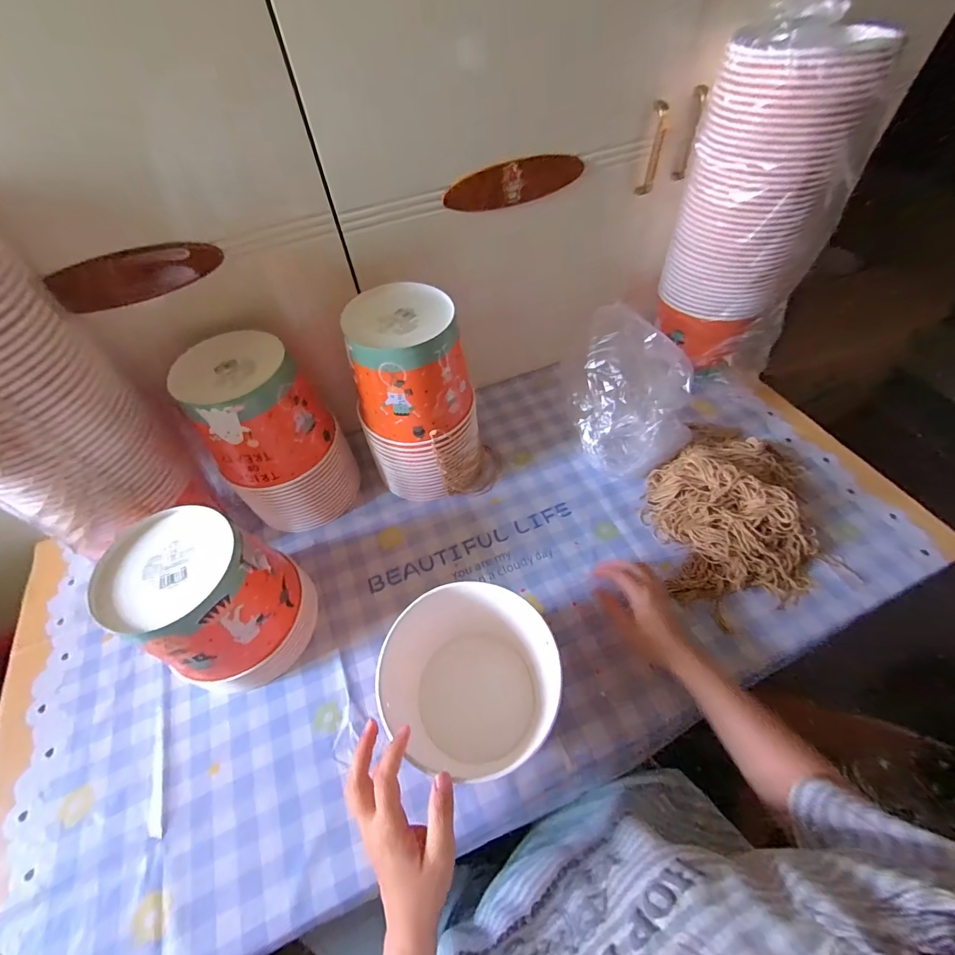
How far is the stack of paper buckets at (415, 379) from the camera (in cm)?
57.2
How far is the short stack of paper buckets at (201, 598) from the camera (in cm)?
47.2
